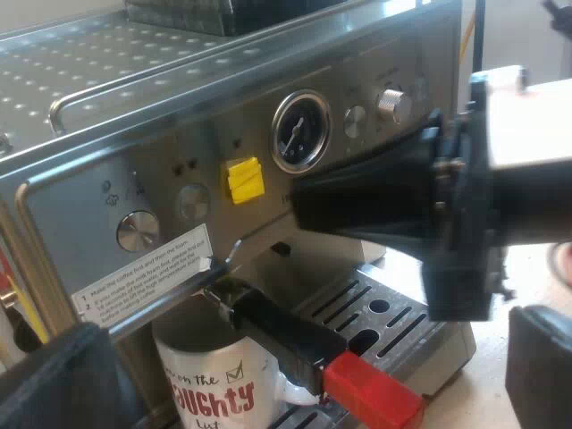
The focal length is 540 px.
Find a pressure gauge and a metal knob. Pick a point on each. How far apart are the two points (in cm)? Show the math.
Pressure gauge: at (302, 118), depth ≈ 28.9 cm
Metal knob: at (394, 106), depth ≈ 32.7 cm
Gap across the image ≈ 5.8 cm
Depth gap = 32.7 - 28.9 = 3.8 cm
Straight-line distance = √(gap across the image² + depth gap²) = √(5.8² + 3.8²) = 6.9 cm
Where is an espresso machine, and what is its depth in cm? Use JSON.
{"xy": [152, 161], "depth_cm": 23.1}
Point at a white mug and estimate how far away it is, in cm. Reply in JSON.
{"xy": [229, 384], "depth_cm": 35.9}
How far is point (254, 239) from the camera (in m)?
0.29
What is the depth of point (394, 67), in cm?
33.0
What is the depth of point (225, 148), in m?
0.26
